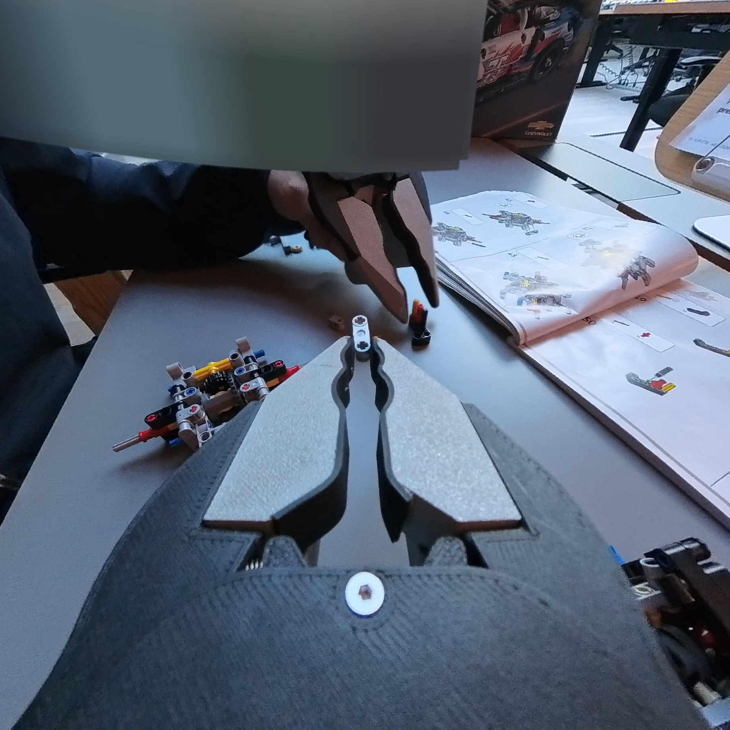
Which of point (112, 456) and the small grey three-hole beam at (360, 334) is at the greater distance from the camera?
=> Point (112, 456).
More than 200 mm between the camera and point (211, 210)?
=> Yep.
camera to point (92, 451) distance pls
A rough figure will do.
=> 204 mm.
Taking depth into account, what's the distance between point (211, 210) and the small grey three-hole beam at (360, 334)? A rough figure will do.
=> 262 mm.
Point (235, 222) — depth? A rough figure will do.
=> 323 mm.
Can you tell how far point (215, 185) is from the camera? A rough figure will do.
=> 302 mm.
